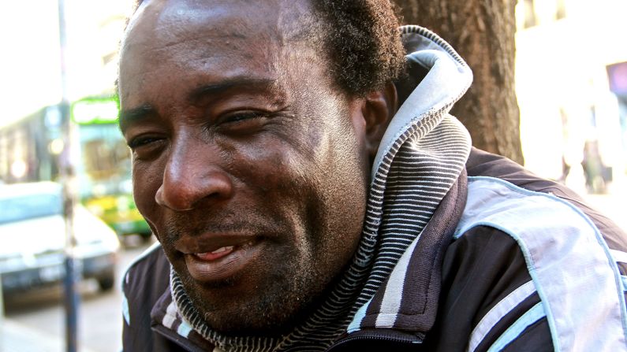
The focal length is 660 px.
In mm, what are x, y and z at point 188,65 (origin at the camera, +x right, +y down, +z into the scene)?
(-292, -257, 1542)

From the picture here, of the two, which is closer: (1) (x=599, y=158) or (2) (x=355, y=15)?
(2) (x=355, y=15)

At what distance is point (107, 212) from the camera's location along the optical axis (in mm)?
16719

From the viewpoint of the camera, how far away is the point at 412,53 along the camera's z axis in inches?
77.0

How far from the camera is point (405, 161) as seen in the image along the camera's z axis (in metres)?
1.66

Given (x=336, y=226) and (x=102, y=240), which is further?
(x=102, y=240)

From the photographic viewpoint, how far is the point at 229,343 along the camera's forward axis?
5.52 ft

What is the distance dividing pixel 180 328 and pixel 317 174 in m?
0.63

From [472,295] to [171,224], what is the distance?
72 centimetres

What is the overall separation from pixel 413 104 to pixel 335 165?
27 centimetres

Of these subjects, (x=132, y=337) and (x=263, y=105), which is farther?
(x=132, y=337)

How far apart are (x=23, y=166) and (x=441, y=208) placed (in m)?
25.6

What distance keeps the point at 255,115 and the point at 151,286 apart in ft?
2.97

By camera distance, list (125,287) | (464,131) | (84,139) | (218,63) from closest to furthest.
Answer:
1. (218,63)
2. (464,131)
3. (125,287)
4. (84,139)

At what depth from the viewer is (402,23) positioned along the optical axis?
7.91 feet

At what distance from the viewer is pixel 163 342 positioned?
1.97 meters

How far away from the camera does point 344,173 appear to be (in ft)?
5.37

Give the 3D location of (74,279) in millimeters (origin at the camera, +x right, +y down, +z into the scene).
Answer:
(-2325, 1013, 6449)

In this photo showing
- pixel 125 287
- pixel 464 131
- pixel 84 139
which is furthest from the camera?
pixel 84 139

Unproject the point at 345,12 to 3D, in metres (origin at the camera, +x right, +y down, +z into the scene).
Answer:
(0.08, -0.43, 1.76)

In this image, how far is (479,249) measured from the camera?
143 cm

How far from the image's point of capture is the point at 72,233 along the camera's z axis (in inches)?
247

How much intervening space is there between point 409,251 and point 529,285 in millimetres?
309
